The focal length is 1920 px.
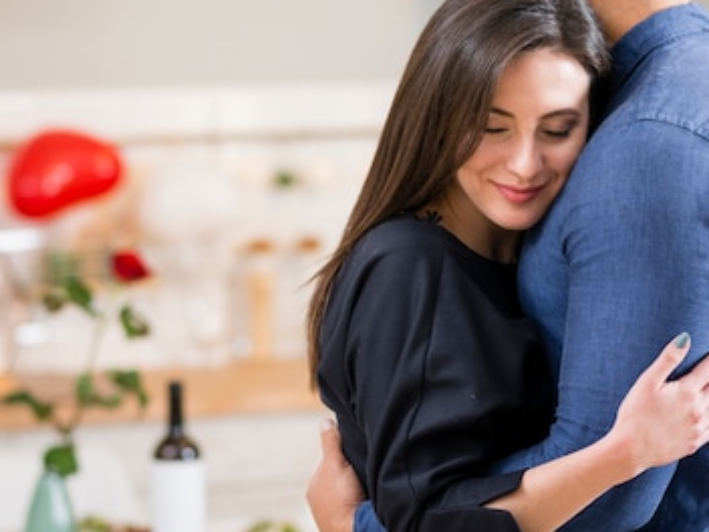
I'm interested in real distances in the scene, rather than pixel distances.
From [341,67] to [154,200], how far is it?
0.68 meters

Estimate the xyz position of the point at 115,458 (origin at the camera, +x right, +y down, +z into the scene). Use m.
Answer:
(-0.49, 0.40, 3.98)

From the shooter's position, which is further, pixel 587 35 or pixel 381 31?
pixel 381 31

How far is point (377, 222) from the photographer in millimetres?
1804

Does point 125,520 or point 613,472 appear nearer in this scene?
point 613,472

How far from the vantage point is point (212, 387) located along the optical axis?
4.52m

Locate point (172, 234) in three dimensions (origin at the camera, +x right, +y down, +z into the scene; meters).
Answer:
(-0.46, -0.08, 4.81)

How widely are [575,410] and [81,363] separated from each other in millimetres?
3365

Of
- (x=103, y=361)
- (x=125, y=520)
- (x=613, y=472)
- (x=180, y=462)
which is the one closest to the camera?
(x=613, y=472)

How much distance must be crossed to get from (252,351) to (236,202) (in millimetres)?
390

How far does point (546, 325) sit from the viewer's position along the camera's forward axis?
1756 millimetres

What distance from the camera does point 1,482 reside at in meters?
3.80

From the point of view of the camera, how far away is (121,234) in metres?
4.90

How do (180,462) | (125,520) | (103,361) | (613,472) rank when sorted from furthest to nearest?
(103,361), (125,520), (180,462), (613,472)

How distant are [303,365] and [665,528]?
307 centimetres

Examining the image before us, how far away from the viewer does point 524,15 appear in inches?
67.6

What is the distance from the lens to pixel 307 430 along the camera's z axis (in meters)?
4.49

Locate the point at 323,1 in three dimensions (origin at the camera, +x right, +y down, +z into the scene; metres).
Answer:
(-0.08, -0.71, 5.10)

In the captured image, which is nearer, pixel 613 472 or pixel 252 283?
pixel 613 472

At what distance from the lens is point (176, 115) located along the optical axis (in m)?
4.96

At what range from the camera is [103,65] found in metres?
4.96

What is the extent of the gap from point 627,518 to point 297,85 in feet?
11.6

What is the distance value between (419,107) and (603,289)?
260 millimetres
